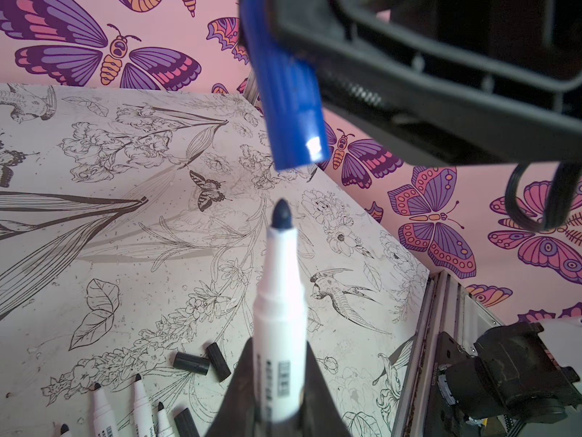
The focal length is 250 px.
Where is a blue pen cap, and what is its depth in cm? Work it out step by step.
Position in the image: (287, 106)
Edge pixels: (257, 87), (315, 72)
Size in pixels = √((315 - 257)² + (87 - 72)²) = 60 px
Physical size ≈ 1.3 cm
Distance from the camera = focal length × physical size / size in pixels = 250 × 1.3 / 60 = 5.4 cm
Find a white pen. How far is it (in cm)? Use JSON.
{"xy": [282, 303], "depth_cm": 5.8}
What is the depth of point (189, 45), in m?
0.56
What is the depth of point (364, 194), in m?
0.68
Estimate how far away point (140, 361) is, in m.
0.24
